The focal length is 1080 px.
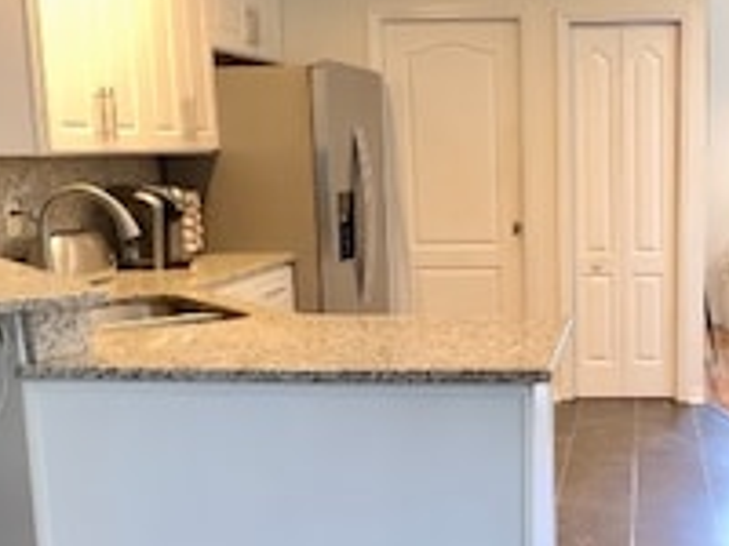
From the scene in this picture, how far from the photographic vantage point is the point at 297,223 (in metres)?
4.70

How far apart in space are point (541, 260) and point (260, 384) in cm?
339

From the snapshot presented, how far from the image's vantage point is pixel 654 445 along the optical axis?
4.65 meters

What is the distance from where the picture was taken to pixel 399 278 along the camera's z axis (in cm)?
560

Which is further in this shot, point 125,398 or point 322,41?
point 322,41

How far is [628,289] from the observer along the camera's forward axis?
549 cm

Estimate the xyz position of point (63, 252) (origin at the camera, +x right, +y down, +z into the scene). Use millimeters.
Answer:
(-1007, -60, 3964)

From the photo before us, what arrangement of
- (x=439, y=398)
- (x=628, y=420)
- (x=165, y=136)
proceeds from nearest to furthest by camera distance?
1. (x=439, y=398)
2. (x=165, y=136)
3. (x=628, y=420)

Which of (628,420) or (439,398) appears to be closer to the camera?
(439,398)

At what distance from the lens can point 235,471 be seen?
2431mm

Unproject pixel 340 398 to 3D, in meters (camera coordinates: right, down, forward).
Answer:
(-0.04, 0.27, 2.34)

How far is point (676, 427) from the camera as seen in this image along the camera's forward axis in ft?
16.2

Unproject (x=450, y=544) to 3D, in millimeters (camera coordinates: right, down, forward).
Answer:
(194, 597, 2331)

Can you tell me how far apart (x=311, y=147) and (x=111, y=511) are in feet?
7.94

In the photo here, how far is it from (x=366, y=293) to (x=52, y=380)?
2.61m

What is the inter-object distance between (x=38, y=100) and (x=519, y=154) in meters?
2.66

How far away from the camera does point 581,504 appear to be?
394 centimetres

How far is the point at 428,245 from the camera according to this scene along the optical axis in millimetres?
5708

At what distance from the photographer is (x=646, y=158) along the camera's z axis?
5.38 m

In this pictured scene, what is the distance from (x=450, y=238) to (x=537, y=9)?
1248 mm

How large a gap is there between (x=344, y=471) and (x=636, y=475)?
2.24 metres

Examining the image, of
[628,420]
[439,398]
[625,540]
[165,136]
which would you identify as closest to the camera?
[439,398]
